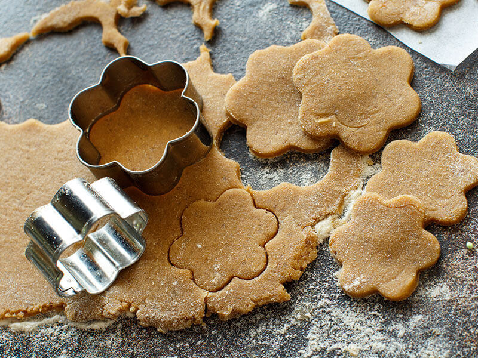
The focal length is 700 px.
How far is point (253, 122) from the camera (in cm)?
37.4
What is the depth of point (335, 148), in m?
0.366
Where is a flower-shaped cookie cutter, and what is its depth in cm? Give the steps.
Pixel: (112, 100)
Endpoints: (101, 75), (181, 173)
Apparent span = √((181 - 101)² + (173 - 75)²) = 127 px
Actual span ≈ 6.8 cm
Depth = focal length × actual span / apparent span = 700 × 6.8 / 127 = 37.5 cm
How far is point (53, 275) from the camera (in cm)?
34.5
